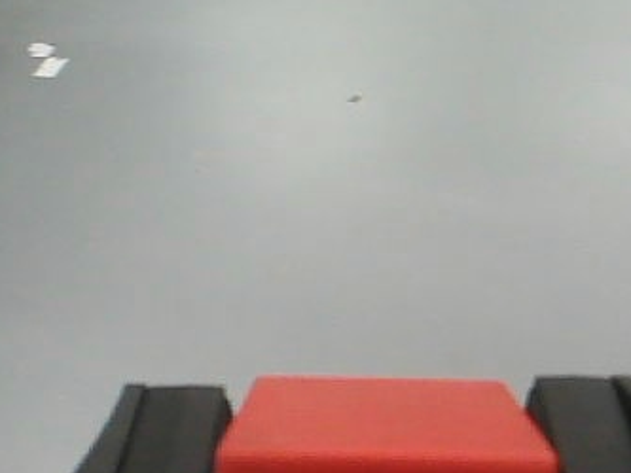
farther object (the spot at pixel <285, 210> | the spot at pixel <97, 443>): the spot at pixel <285, 210>
camera distance the spot at pixel <288, 44> minus the spot at pixel <474, 330>: 0.58 metres
the spot at pixel <190, 349> camera distance: 1.38 metres
est. distance the spot at pixel <190, 349> to the spot at pixel <451, 243>: 0.43 metres
true distance the spot at pixel <97, 443> to the spot at pixel <260, 290>: 1.33 metres
depth reading for the spot at pixel <451, 243>: 1.45 metres
the spot at pixel <260, 290> z-depth: 1.44 metres
est. distance the spot at pixel <285, 210> to the spot at pixel <474, 330>: 0.40 metres
